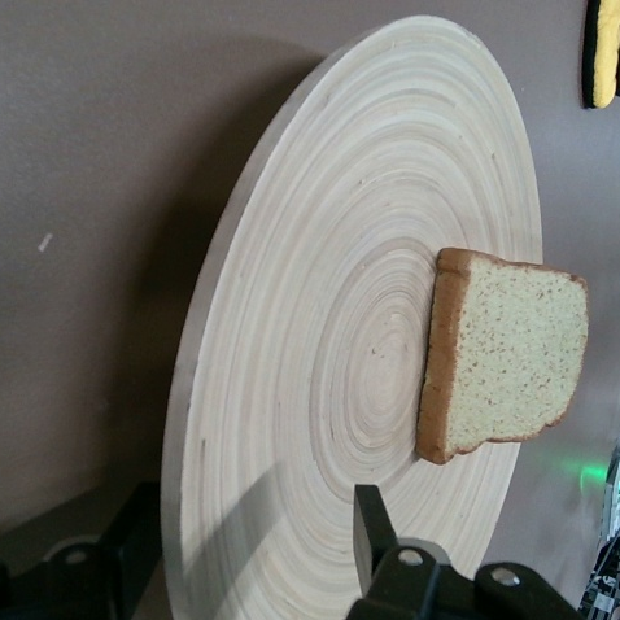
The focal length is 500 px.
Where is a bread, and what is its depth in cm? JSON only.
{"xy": [507, 337], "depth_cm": 28.6}
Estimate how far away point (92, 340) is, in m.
0.142
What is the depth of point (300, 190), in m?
0.152
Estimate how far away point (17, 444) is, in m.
0.129
